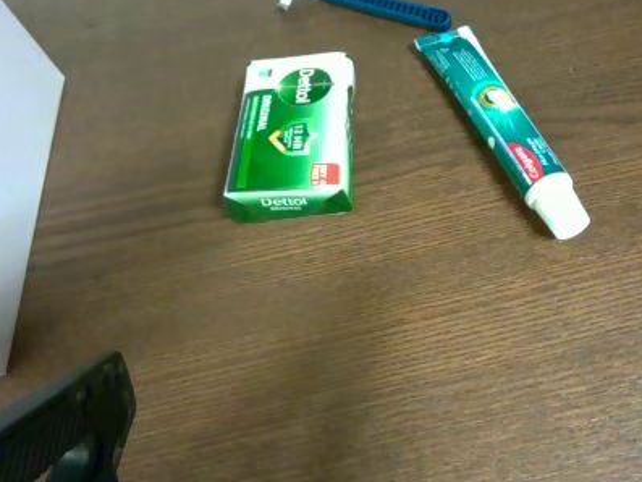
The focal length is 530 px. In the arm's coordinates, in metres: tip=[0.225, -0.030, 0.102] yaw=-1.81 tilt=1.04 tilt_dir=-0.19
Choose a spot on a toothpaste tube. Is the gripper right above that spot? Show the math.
Toothpaste tube: pixel (453, 50)
Going straight down, the gripper lands at: (412, 468)
Offset right in the picture ≈ 0.029 m
Offset up in the picture ≈ 0.205 m
Picture right, in the arm's axes = (cos(yaw), sin(yaw)) = (cos(-1.81), sin(-1.81)) = (-0.237, -0.972)
Picture up, in the arm's axes = (-sin(yaw), cos(yaw)) = (0.972, -0.237)
Move = offset right * picture right + offset up * picture up = 0.029 * (-0.237, -0.972) + 0.205 * (0.972, -0.237) = (0.192, -0.077) m
New position = tip + move = (0.225, -0.030) + (0.192, -0.077) = (0.417, -0.107) m
Distance to move = sqrt(0.192^2 + (-0.077)^2) = 0.207 m
Lined up (within 0.02 m)? 0.207 >= 0.02, so no
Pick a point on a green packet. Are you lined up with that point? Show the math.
Green packet: pixel (291, 143)
Going straight down, the gripper lands at: (412, 468)
Offset right in the picture ≈ -0.051 m
Offset up in the picture ≈ 0.133 m
Picture right, in the arm's axes = (cos(yaw), sin(yaw)) = (cos(-1.81), sin(-1.81)) = (-0.237, -0.972)
Picture up, in the arm's axes = (-sin(yaw), cos(yaw)) = (0.972, -0.237)
Move = offset right * picture right + offset up * picture up = -0.051 * (-0.237, -0.972) + 0.133 * (0.972, -0.237) = (0.141, 0.018) m
New position = tip + move = (0.225, -0.030) + (0.141, 0.018) = (0.366, -0.012) m
Distance to move = sqrt(0.141^2 + 0.018^2) = 0.142 m
Lined up (within 0.02 m)? 0.142 >= 0.02, so no
